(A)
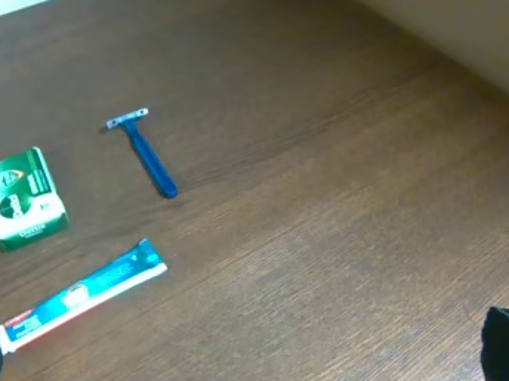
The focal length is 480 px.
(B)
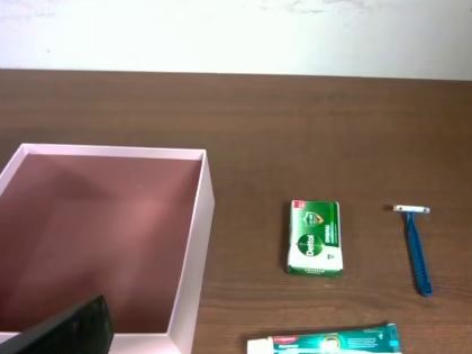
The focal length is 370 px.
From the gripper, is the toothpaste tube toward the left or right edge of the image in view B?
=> Right
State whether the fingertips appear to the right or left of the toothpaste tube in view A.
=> Right
